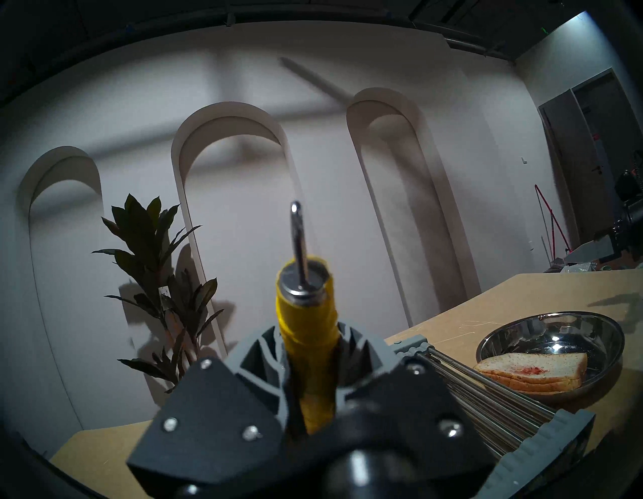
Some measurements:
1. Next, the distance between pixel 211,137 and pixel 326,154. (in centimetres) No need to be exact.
88 centimetres
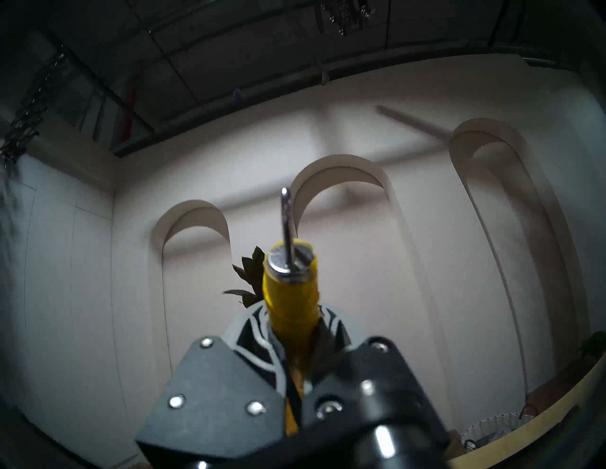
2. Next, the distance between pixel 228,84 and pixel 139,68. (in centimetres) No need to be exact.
137 centimetres
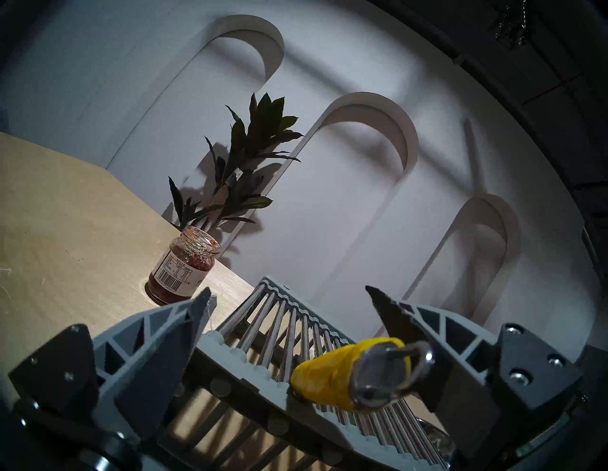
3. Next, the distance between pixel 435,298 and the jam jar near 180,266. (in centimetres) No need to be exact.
215 centimetres
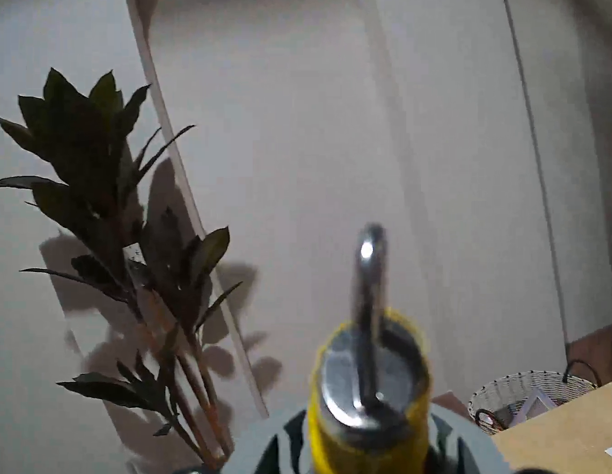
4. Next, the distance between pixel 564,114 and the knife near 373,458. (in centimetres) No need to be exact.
217 centimetres
